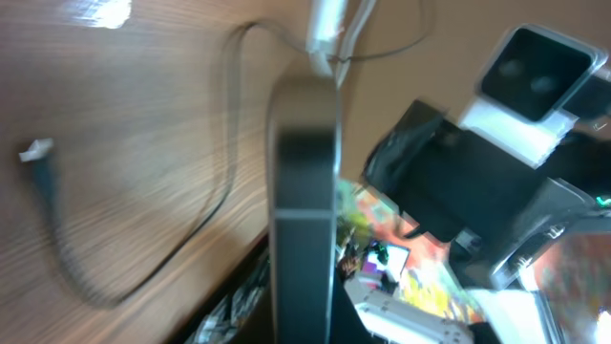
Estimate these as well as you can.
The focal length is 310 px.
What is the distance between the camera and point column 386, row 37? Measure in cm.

79.1

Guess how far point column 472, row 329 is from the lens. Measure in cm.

43.9

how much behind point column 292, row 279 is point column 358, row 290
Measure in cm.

42.1

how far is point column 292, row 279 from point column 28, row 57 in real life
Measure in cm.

18.3

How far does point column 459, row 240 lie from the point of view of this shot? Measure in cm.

18.6

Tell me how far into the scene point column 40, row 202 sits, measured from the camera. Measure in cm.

17.9

